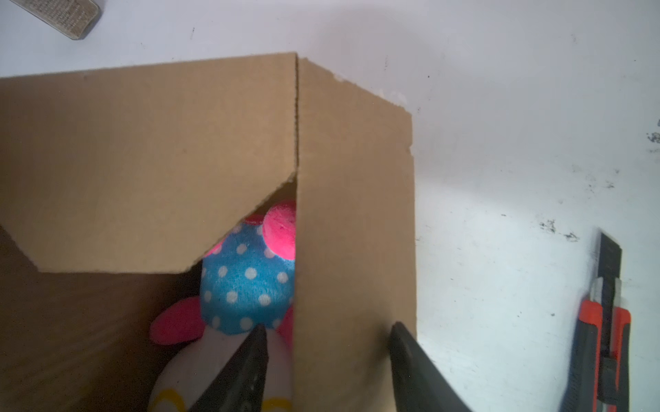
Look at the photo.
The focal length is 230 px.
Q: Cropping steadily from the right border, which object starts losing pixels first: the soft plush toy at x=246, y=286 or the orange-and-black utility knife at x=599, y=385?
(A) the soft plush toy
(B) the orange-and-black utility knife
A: (B) the orange-and-black utility knife
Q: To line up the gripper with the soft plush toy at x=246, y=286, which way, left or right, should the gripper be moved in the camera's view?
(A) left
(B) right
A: (A) left
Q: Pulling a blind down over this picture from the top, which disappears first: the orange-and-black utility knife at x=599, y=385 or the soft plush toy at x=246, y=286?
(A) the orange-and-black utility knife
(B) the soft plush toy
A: (B) the soft plush toy
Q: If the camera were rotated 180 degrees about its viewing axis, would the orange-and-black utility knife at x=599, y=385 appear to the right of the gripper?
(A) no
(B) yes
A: (A) no
